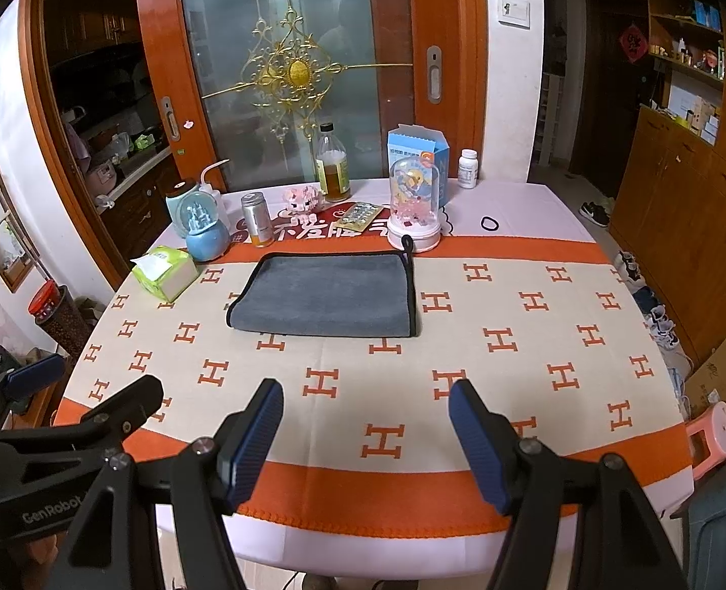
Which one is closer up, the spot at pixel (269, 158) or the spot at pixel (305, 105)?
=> spot at pixel (305, 105)
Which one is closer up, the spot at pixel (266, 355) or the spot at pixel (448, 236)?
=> spot at pixel (266, 355)
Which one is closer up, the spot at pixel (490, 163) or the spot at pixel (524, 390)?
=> spot at pixel (524, 390)
